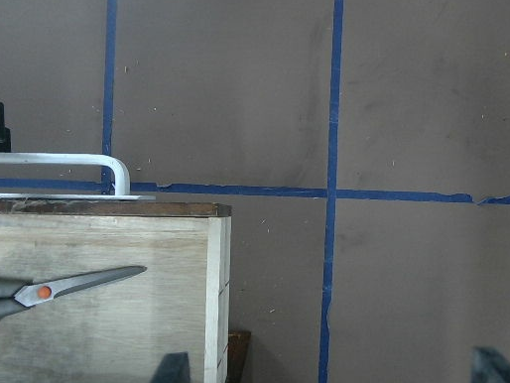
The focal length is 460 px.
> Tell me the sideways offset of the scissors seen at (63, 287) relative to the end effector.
Left: 19.8 cm
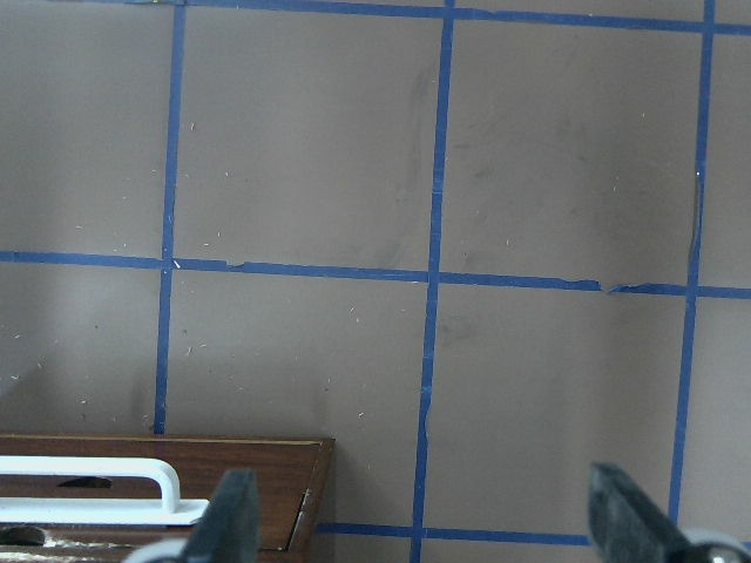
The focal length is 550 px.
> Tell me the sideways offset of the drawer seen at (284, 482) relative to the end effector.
Left: 8.5 cm
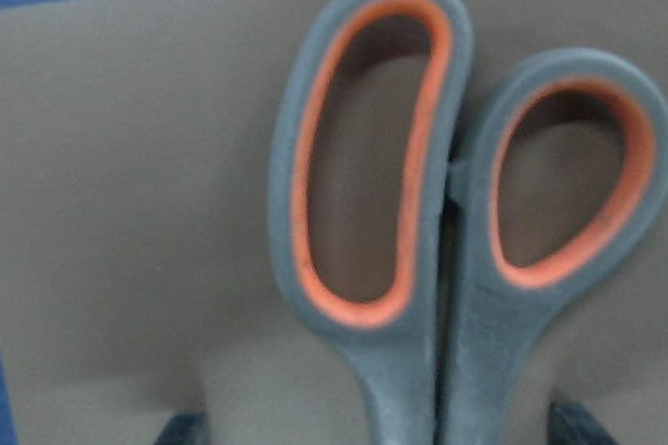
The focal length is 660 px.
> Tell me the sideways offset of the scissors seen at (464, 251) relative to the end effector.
Right: 1.6 cm
